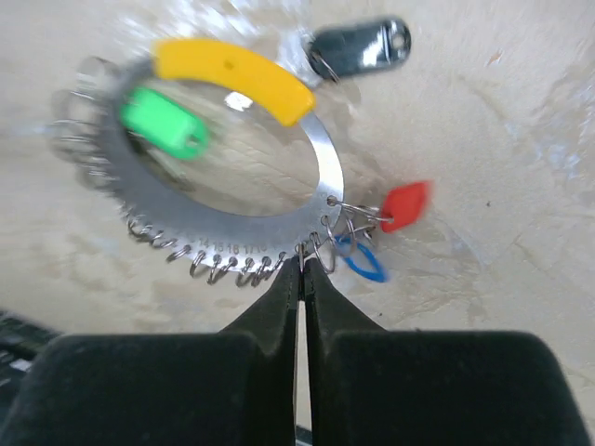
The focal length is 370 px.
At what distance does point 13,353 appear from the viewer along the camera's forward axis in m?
0.23

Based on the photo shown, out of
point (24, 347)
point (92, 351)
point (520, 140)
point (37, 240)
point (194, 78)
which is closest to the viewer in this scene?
point (92, 351)

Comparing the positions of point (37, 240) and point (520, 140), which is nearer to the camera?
point (520, 140)

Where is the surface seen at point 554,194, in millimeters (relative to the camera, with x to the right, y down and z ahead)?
(135, -18, 195)

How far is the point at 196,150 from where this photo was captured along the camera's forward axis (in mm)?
182

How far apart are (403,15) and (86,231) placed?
20.0cm

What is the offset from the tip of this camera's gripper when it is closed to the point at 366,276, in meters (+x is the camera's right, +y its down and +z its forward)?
(0.038, 0.012, 0.062)

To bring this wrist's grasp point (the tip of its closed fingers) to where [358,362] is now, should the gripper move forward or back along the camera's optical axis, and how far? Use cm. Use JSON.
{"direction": "back", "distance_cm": 11.7}

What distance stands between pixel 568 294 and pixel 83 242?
0.28m

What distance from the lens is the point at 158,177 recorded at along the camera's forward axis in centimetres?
18.4

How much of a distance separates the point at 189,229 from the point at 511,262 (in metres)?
0.18

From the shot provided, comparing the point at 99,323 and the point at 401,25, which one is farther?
the point at 99,323

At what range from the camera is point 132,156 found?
0.18 m

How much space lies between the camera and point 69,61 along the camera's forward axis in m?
0.18

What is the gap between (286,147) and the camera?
7.40 inches

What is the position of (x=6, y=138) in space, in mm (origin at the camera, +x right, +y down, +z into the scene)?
(-155, -46, 188)

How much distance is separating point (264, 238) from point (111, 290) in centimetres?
11.3

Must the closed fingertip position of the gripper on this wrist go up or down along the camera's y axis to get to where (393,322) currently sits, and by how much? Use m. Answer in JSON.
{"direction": "down", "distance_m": 0.042}

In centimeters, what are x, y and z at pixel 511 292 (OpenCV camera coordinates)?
(12.3, 3.8, 21.5)

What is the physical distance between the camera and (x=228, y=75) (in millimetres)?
151

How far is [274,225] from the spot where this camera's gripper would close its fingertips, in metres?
0.03

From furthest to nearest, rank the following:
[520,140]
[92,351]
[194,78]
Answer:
[520,140] > [194,78] > [92,351]

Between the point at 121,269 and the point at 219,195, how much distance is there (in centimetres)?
7.6

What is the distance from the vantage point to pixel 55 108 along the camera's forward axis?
0.599 feet

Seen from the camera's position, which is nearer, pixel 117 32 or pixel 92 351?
pixel 92 351

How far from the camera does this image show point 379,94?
179 millimetres

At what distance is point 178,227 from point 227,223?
0.02m
